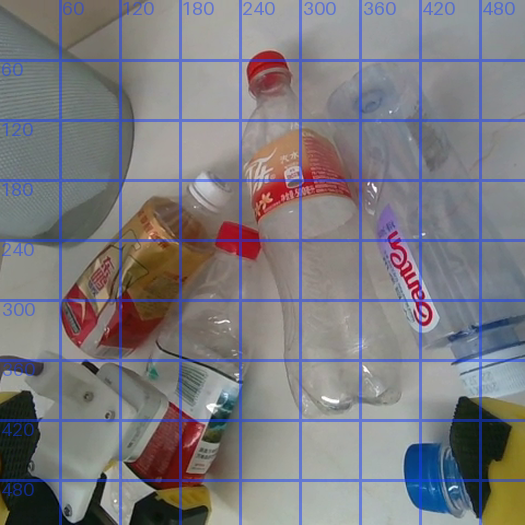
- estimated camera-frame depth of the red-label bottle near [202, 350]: 0.31 metres.
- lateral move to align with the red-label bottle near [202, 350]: Left by 0.03 metres.
